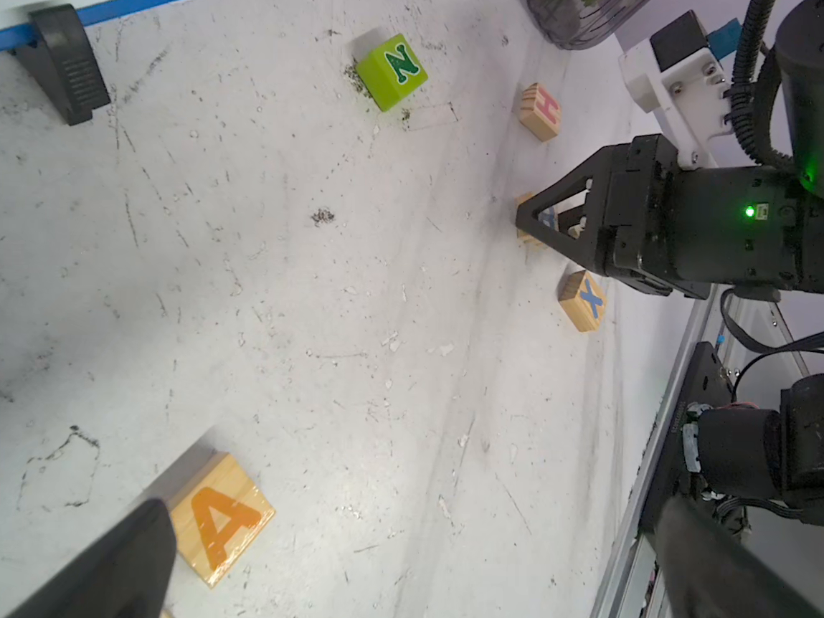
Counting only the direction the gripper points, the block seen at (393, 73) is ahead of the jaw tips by 22.0cm.
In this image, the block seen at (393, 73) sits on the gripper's left.
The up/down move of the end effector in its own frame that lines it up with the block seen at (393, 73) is 5.1cm up.
